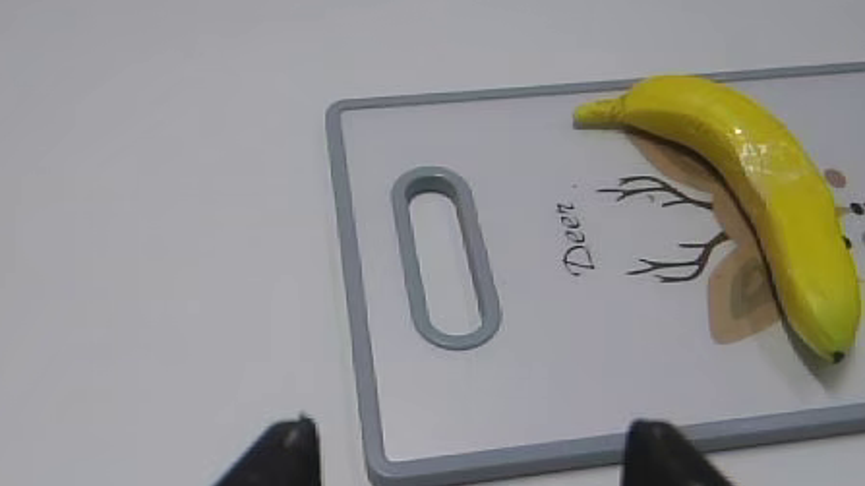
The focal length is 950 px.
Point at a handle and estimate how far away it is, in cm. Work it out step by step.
Location: (422, 181)
Edges: (403, 266), (484, 250)
Size in the image = sqrt((484 - 403)^2 + (266 - 250)^2) = 83 px
Actual size: about 3.9 cm
Depth = focal length * actual size / size in the image = 950 * 3.9 / 83 = 44.6 cm
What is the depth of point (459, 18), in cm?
57.2
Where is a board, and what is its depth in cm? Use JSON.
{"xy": [622, 306], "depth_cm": 42.7}
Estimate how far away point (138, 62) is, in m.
0.53
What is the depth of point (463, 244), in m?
0.45
